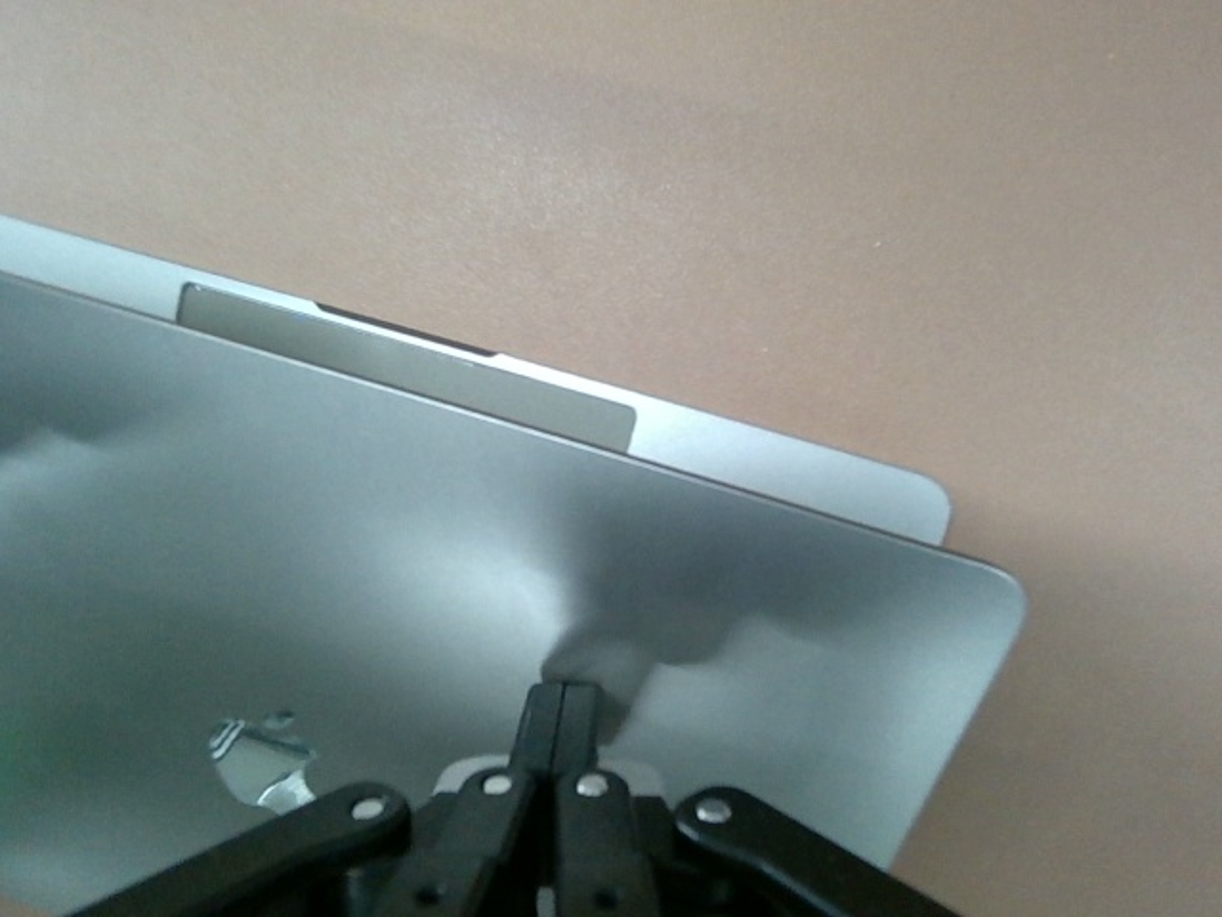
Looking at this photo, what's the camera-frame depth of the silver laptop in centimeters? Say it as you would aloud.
seventeen centimetres
